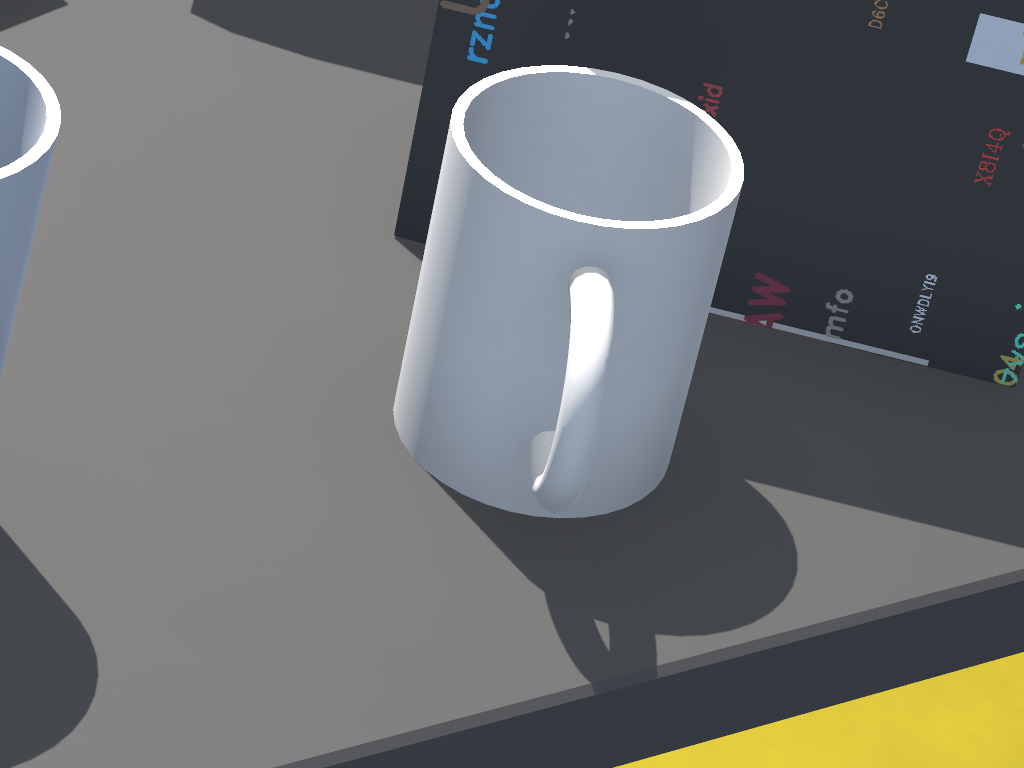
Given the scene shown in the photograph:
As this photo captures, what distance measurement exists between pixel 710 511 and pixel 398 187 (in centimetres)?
14.9

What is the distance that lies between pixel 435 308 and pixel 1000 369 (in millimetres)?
174

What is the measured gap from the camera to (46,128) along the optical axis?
687 millimetres

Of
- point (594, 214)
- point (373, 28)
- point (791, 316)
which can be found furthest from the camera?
point (373, 28)

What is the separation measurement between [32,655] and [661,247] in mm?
168

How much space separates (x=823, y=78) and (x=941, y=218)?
5.0 cm

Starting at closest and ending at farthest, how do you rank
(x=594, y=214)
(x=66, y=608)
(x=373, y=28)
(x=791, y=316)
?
(x=66, y=608) < (x=594, y=214) < (x=791, y=316) < (x=373, y=28)

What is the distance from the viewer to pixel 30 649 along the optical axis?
2.347ft

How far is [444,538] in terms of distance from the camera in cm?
77.3

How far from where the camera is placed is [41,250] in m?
0.84

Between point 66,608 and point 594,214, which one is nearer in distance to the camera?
point 66,608

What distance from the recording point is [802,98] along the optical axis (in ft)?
2.72

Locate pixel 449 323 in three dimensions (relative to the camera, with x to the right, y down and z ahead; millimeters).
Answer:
(-15, -14, 770)

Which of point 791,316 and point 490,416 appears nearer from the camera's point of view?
point 490,416

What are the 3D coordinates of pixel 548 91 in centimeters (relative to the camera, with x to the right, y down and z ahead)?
(0.9, -7.1, 79.3)

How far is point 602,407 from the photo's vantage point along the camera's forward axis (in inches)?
28.64

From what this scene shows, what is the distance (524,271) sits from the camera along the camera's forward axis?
749 mm

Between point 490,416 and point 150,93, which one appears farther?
point 150,93

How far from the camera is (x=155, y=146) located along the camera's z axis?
2.914 feet

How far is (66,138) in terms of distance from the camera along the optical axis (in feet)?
2.90

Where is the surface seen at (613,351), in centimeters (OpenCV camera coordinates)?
(2.4, -0.8, 76.0)

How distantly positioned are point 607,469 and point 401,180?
147mm
